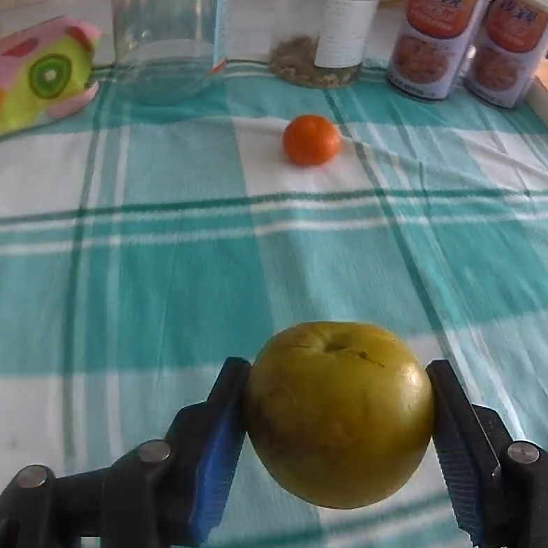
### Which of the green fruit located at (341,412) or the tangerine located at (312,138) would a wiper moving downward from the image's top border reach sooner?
the tangerine

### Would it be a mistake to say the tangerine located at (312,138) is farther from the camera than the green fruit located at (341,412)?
no

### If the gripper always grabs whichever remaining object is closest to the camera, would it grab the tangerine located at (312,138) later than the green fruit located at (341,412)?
yes

